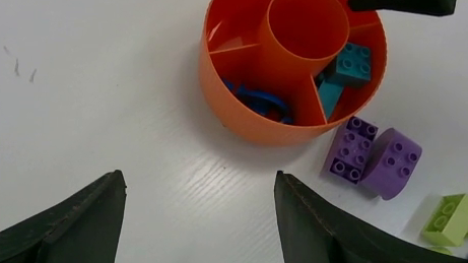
If the blue brick @ <348, 69> is towed to the right on screen, is it being pulled toward the yellow-green brick @ <450, 223>? yes
Wedging a spacer between the blue brick @ <348, 69> and the yellow-green brick @ <450, 223>, should it be placed just right or left of the yellow-green brick @ <450, 223> in the image? left
